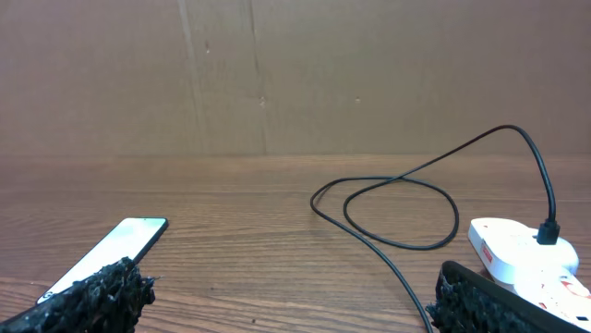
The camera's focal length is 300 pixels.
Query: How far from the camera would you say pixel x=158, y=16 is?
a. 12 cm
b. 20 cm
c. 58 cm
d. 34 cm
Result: c.
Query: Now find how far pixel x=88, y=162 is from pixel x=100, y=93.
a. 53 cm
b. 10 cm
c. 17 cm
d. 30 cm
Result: c.
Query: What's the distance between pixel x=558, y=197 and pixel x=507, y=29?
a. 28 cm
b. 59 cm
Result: a.
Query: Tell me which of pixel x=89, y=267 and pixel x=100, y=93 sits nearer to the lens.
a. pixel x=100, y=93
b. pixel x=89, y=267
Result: b.
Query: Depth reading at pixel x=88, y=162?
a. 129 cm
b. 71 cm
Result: b.
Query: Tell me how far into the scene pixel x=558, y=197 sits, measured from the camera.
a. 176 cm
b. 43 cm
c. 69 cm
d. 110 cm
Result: b.
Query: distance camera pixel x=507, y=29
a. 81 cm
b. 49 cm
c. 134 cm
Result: b.
